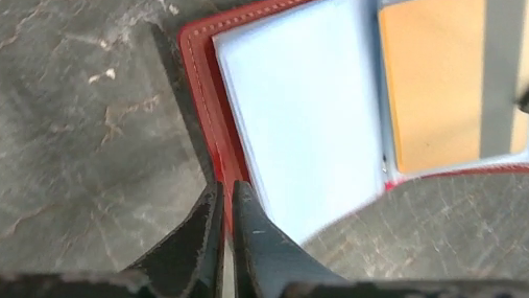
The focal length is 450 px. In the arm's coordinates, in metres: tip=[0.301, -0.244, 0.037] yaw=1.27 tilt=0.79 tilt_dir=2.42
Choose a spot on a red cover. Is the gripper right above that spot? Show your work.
Red cover: at (194, 40)
Spot straight below the gripper: (199, 172)
Gap right in the image ≈ -0.005 m
Gap up in the image ≈ 0.050 m
Image right, in the arm's axes = (cos(yaw), sin(yaw)) = (cos(1.27), sin(1.27)) = (0.296, 0.955)
Image up, in the arm's axes = (-sin(yaw), cos(yaw)) = (-0.955, 0.296)
Move = gap right × image right + gap up × image up = -0.005 × (0.296, 0.955) + 0.050 × (-0.955, 0.296) = (-0.049, 0.010) m
Target = tip + move = (0.301, -0.244) + (-0.049, 0.010) = (0.252, -0.234) m
Distance to move = √((-0.049)² + 0.010²) = 0.050 m
Lined up (within 0.02 m)? 0.050 ≥ 0.02, so no
